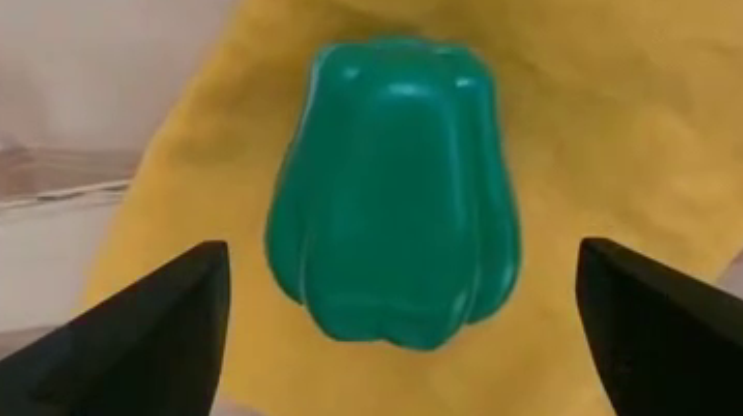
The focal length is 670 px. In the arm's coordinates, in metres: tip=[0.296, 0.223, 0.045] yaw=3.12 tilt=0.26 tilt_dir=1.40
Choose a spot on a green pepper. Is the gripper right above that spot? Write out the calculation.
Green pepper: pixel (394, 218)
Where the gripper would land: (411, 261)
Error right in the picture: about -0.003 m
Error up in the picture: about 0.005 m
Picture right, in the arm's axes = (cos(yaw), sin(yaw)) = (cos(3.12), sin(3.12)) = (-1.000, 0.022)
Picture up, in the arm's axes = (-sin(yaw), cos(yaw)) = (-0.022, -1.000)
Move = error right * picture right + error up * picture up = -0.003 * (-1.000, 0.022) + 0.005 * (-0.022, -1.000) = (0.003, -0.005) m
New position = tip + move = (0.296, 0.223) + (0.003, -0.005) = (0.299, 0.218) m
Length of the move = sqrt(0.003^2 + (-0.005)^2) = 0.006 m
Lined up (within 0.02 m)? 0.006 < 0.02, so yes
